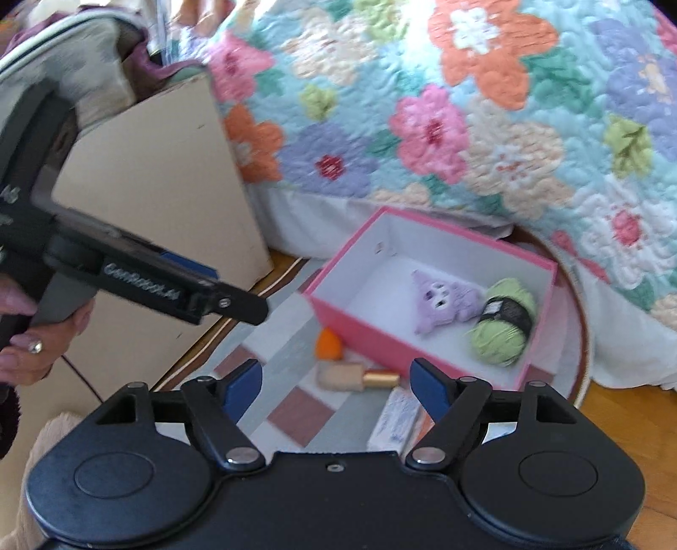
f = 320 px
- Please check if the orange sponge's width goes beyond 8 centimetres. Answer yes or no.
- No
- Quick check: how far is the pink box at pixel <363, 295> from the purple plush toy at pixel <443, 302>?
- Around 13.8 centimetres
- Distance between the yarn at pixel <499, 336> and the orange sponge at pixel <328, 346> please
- Around 23.2 centimetres
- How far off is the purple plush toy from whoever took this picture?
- Around 44.5 centimetres
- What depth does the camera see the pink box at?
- Around 52.5 centimetres
